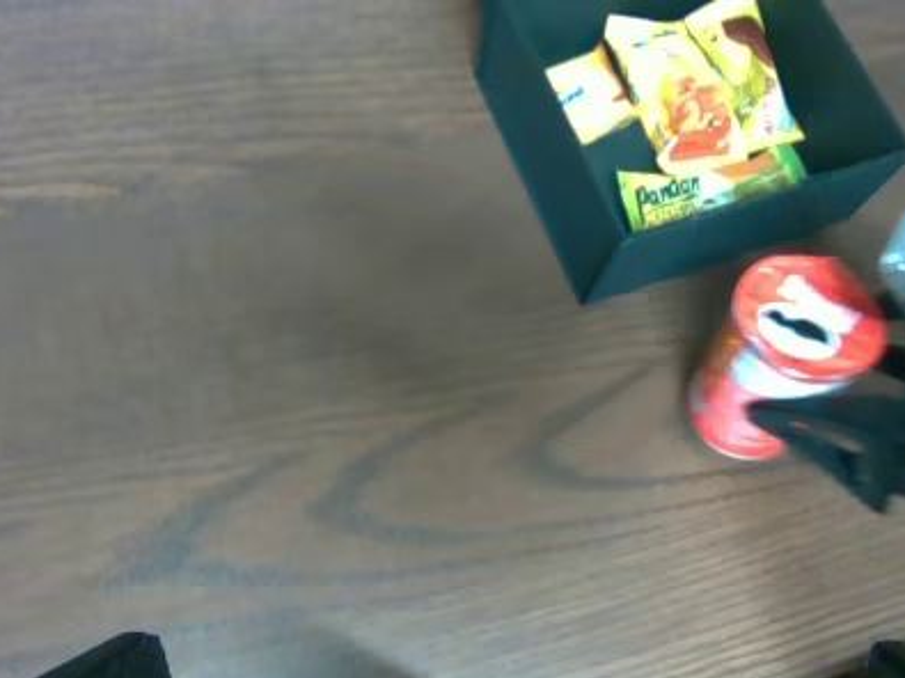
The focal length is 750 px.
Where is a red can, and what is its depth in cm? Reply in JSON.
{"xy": [805, 335], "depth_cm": 34.7}
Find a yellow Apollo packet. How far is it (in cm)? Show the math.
Position in the image: (596, 104)
Edge pixels: (573, 60), (611, 131)
Size in pixels = sqrt((611 - 573)**2 + (131 - 60)**2) = 81 px
Actual size ~ 5.1 cm
Depth = focal length * actual size / size in pixels = 750 * 5.1 / 81 = 47.2 cm
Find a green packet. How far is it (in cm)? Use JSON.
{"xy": [667, 198], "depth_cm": 45.8}
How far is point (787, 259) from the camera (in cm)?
36.7
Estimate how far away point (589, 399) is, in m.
0.44
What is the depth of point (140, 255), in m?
0.42
